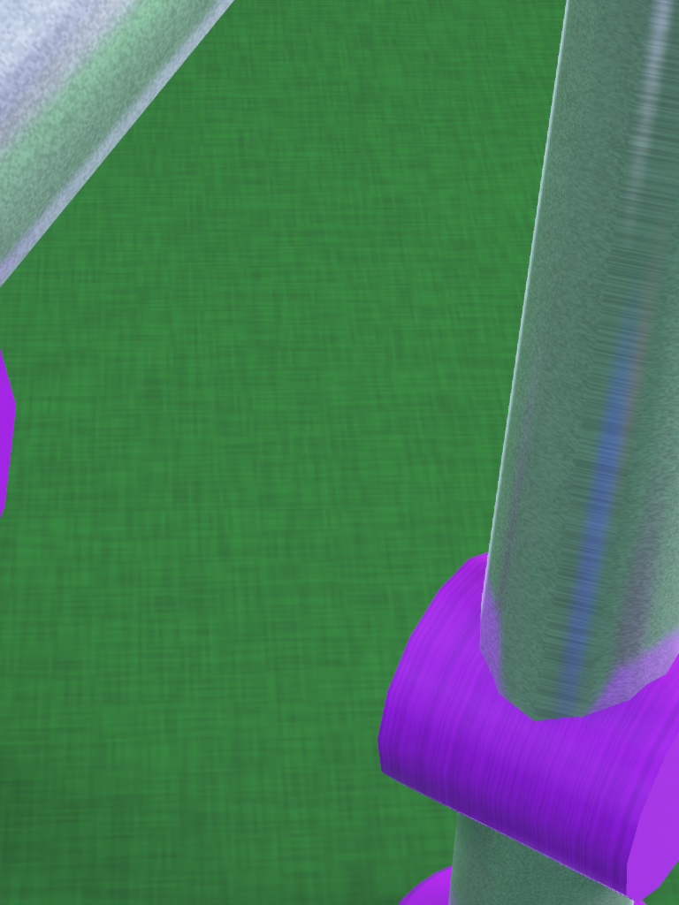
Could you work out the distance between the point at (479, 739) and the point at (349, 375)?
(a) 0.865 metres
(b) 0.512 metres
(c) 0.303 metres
(b) 0.512 metres
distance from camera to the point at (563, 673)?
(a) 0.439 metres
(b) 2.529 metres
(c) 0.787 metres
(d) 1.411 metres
(c) 0.787 metres
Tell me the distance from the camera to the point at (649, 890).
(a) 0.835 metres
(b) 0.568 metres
(a) 0.835 metres
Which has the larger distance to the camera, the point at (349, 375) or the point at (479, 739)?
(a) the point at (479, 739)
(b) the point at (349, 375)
(b) the point at (349, 375)
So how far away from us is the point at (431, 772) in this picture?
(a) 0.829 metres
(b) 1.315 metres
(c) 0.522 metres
(a) 0.829 metres
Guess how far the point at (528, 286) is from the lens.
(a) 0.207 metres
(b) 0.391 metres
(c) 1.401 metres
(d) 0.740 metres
(d) 0.740 metres
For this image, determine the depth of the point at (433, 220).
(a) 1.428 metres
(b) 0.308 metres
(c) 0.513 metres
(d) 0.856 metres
(a) 1.428 metres
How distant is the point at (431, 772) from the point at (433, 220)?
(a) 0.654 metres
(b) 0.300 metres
(a) 0.654 metres
